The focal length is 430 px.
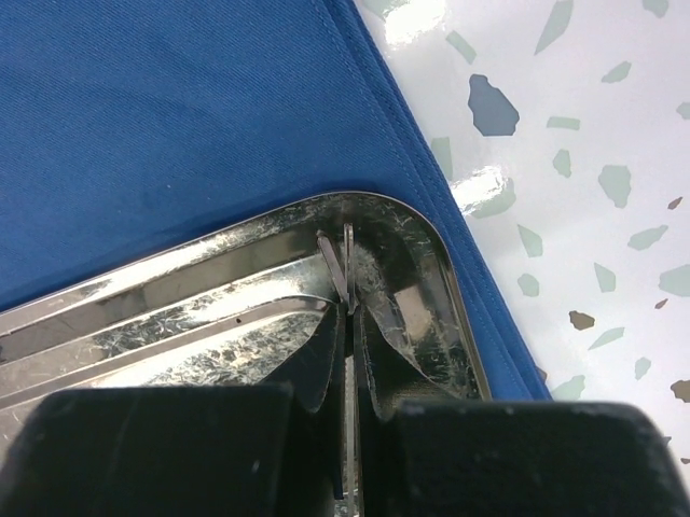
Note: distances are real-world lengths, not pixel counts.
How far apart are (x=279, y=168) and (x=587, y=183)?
3.99 inches

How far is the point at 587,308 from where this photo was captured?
163 mm

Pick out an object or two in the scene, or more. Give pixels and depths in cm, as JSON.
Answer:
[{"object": "royal-blue cloth wrap", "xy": [163, 108], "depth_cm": 12.3}, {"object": "shiny rectangular steel tray", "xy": [163, 312], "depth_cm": 14.7}]

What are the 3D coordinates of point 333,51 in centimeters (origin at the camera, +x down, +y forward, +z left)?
(-6.0, 11.8, 0.6)

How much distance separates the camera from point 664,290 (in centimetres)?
16.0

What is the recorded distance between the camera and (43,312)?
0.146 m

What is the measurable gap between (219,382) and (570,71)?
15.7 centimetres

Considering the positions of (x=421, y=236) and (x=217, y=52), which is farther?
(x=421, y=236)

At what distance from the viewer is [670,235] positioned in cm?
15.0

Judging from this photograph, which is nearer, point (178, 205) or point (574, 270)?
point (178, 205)

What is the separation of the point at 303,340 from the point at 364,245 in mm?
43

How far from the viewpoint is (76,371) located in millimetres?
157

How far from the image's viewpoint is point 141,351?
0.153 meters

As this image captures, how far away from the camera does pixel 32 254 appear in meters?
0.139

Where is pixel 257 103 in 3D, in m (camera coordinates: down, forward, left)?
(-0.047, 0.124, 0.028)

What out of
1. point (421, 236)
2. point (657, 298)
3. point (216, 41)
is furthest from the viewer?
point (657, 298)

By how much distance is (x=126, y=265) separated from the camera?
141 mm

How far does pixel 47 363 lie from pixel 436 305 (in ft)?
0.471
